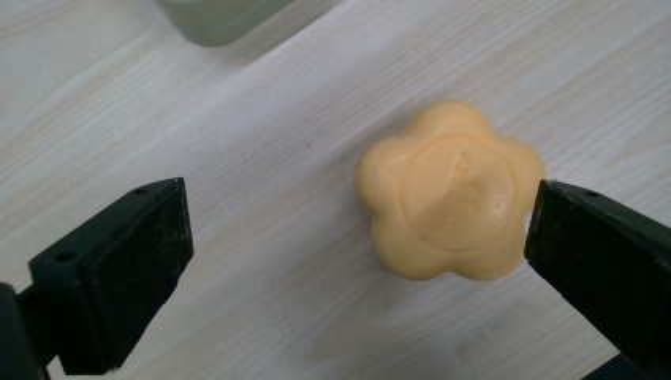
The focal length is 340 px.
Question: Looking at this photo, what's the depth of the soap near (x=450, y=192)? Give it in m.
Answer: 0.11 meters

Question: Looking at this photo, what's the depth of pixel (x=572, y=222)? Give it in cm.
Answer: 8 centimeters

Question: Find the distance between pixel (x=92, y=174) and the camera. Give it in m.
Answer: 0.15 meters

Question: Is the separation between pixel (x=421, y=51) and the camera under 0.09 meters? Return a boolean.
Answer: False

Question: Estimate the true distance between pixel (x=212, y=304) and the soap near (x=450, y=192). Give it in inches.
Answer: 4 inches

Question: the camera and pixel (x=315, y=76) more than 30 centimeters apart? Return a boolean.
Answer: False

